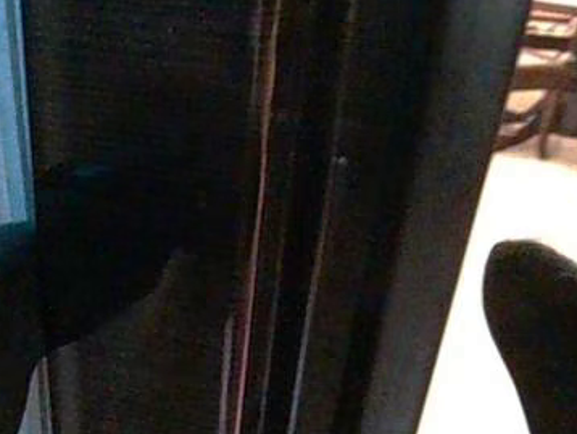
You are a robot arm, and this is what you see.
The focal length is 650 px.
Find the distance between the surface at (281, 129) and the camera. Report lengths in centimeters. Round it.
8 centimeters
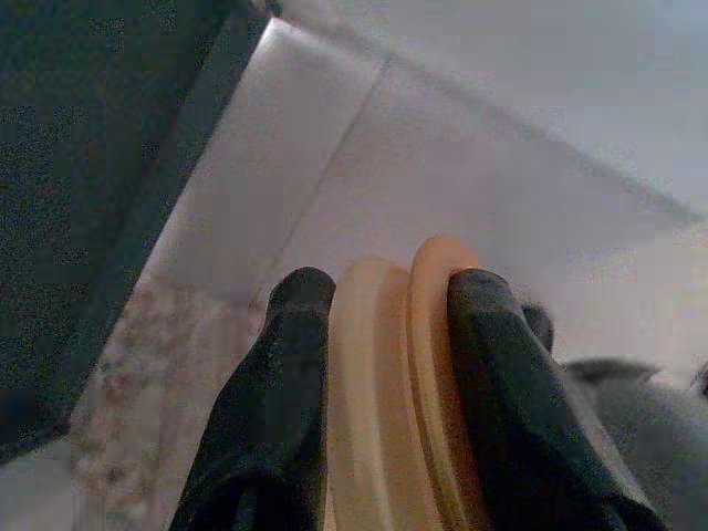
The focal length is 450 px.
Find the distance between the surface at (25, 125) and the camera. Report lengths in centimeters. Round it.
40 centimeters
